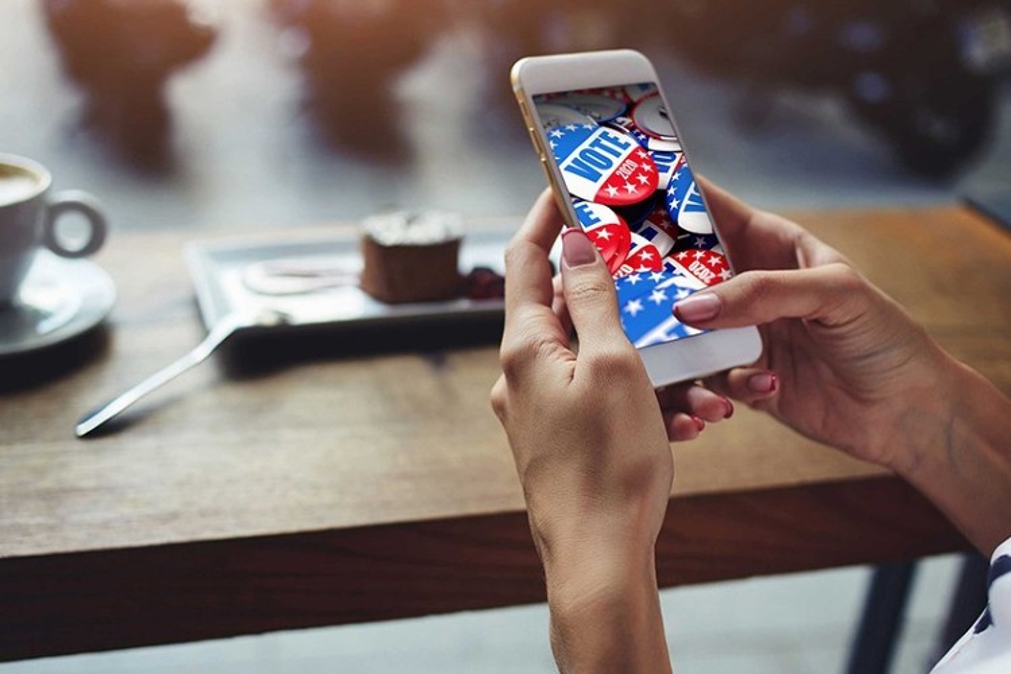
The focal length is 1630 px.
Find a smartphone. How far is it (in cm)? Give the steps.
Position in the image: (634, 201)
Edges: (566, 55), (709, 374)
Apparent span = sqrt((709 - 566)**2 + (374 - 55)**2) = 350 px
Physical span ~ 15.0 cm
Depth = focal length * physical span / apparent span = 1630 * 15.0 / 350 = 69.9 cm
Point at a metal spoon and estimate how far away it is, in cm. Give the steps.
Position in the image: (177, 367)
Edges: (74, 432), (271, 310)
Apparent span = sqrt((271 - 74)**2 + (432 - 310)**2) = 232 px
Physical span ~ 10.9 cm
Depth = focal length * physical span / apparent span = 1630 * 10.9 / 232 = 76.6 cm
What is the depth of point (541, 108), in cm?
70.2
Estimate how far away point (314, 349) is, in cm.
80.8
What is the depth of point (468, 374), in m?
0.799
